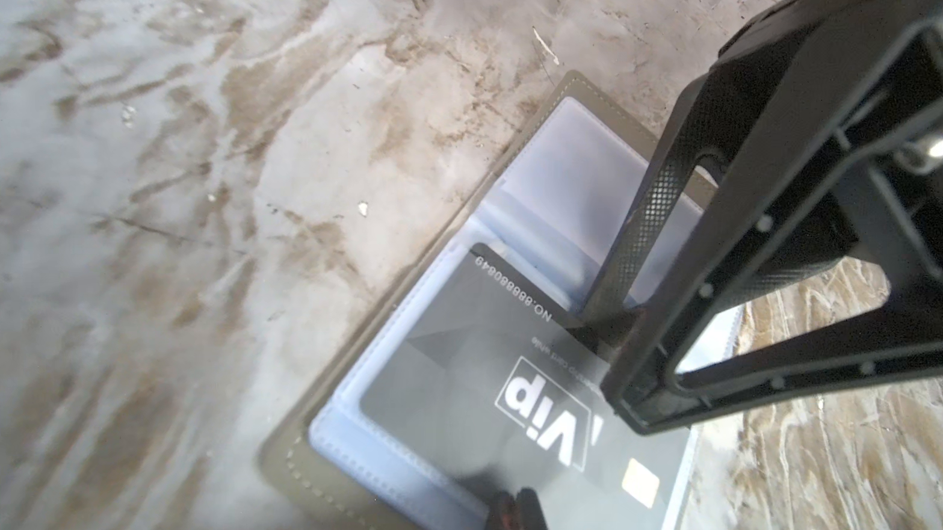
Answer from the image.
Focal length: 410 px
To aim directly at the card at [463, 383], the end effector must shift, in its own camera frame, up.
To aim directly at the holder at [293, 456], the end effector must shift, in its own camera frame, up.
To be level with the card at [463, 383], the gripper must still advance 1.7cm.
To center on the holder at [293, 456], the arm must translate left.
In this image, the card at [463, 383] sits on the gripper's left.
